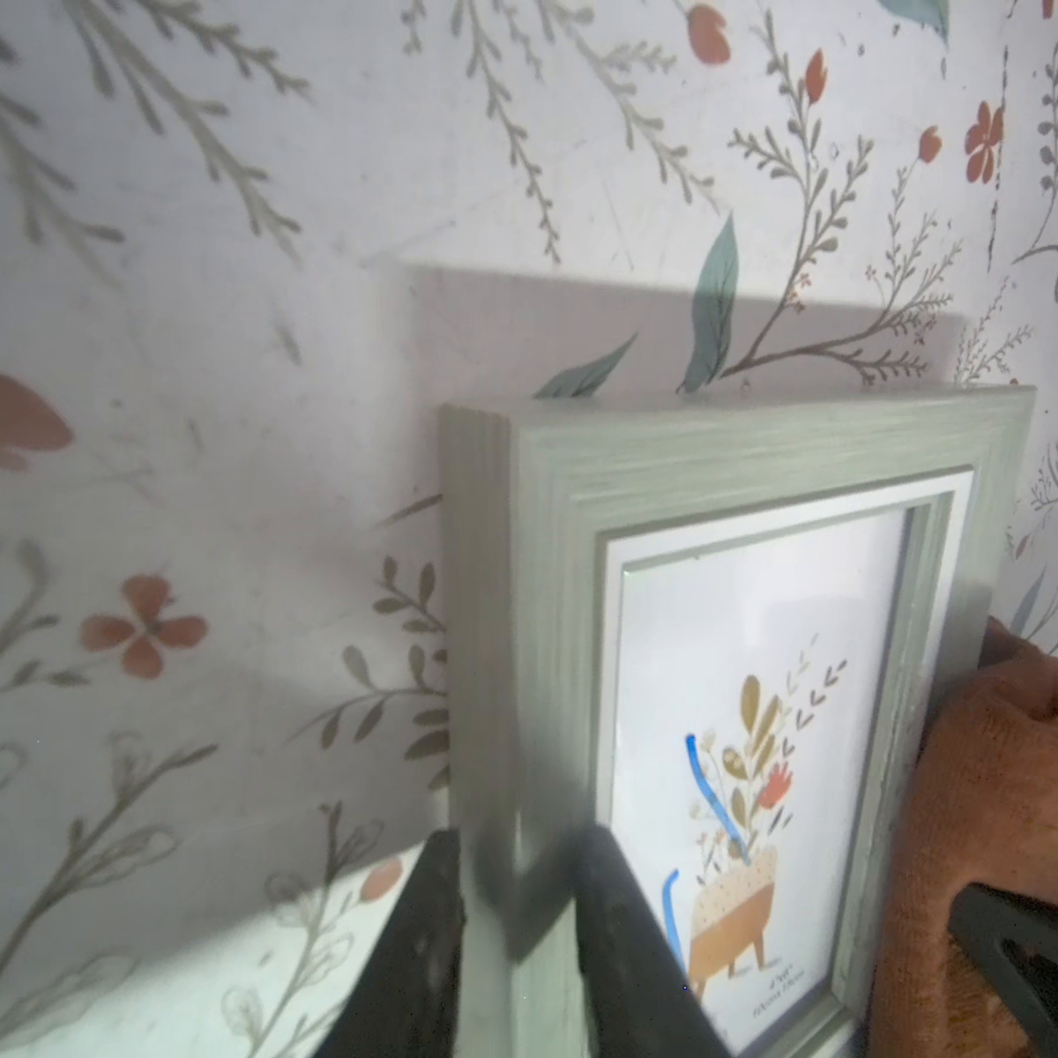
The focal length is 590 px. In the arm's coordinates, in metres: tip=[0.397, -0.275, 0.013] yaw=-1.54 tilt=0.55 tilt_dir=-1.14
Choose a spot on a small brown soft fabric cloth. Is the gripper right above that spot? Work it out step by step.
Small brown soft fabric cloth: at (1017, 769)
Going straight down, the gripper lands at: (534, 858)
Error right in the image: about 0.126 m
Error up in the image: about -0.021 m (measured parallel to the ground, though from here the point appears above the landing spot)
Image right, in the arm's axes = (cos(yaw), sin(yaw)) = (cos(-1.54), sin(-1.54)) = (0.031, -1.000)
Image up, in the arm's axes = (-sin(yaw), cos(yaw)) = (1.000, 0.031)
Move = error right * image right + error up * image up = 0.126 * (0.031, -1.000) + (-0.021) * (1.000, 0.031) = (-0.017, -0.127) m
Goal = tip + move = (0.397, -0.275) + (-0.017, -0.127) = (0.380, -0.402) m
Length of the move = sqrt((-0.017)^2 + (-0.127)^2) = 0.128 m
Lined up (within 0.02 m)? 0.128 >= 0.02, so no
